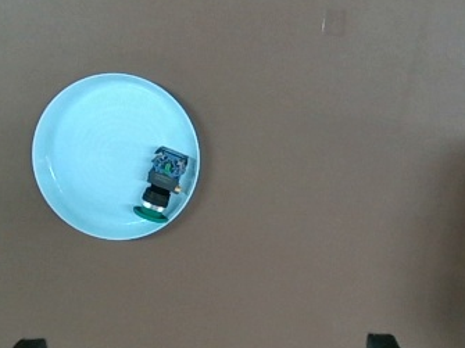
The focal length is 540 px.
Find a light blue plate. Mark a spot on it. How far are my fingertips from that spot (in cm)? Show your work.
Where the fingertips would meet: pixel (210, 344), depth ≈ 16.4 cm
Light blue plate: pixel (99, 135), depth ≈ 60.1 cm
Forward = object depth − fingertip depth = 60.1 − 16.4 = 43.7 cm
Right of the fingertips ≈ -15.2 cm
Down from the fingertips ≈ -7.0 cm
Total distance = √(forward² + right² + down²) = √(43.7² + (-15.2)² + (-7.0)²) = 46.8 cm
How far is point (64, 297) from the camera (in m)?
0.627
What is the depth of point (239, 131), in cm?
60.0
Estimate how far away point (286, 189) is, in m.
0.606
